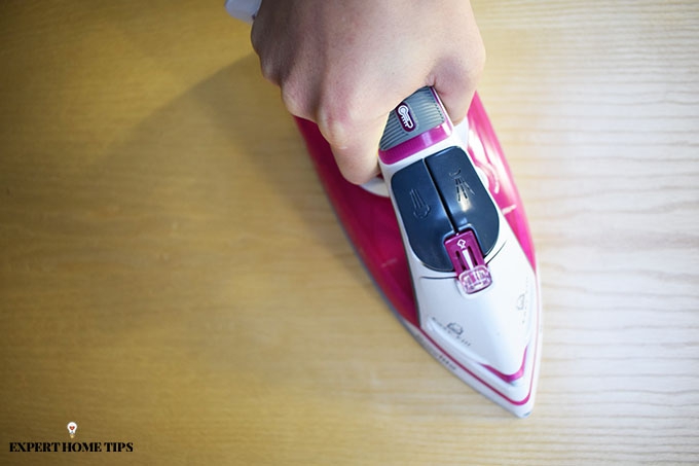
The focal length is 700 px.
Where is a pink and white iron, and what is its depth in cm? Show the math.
Location: (448, 245)
Edge pixels: (390, 115), (525, 415)
Span in pixels = √((525 − 390)² + (415 − 115)²) = 329 px
Actual span ≈ 17.3 cm
Depth = focal length × actual span ÷ span in pixels = 700 × 17.3 ÷ 329 = 36.8 cm
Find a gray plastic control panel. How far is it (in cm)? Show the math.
Location: (443, 206)
Edge pixels: (427, 157), (452, 269)
Span in pixels = √((452 − 427)² + (269 − 157)²) = 115 px
Actual span ≈ 5.8 cm
Depth = focal length × actual span ÷ span in pixels = 700 × 5.8 ÷ 115 = 35.3 cm
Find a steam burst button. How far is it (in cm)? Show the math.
Location: (422, 215)
Edge pixels: (407, 167), (440, 271)
Span in pixels = √((440 − 407)² + (271 − 167)²) = 109 px
Actual span ≈ 5.5 cm
Depth = focal length × actual span ÷ span in pixels = 700 × 5.5 ÷ 109 = 35.3 cm
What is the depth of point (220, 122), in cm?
48.0
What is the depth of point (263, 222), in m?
0.462
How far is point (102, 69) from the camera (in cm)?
50.2
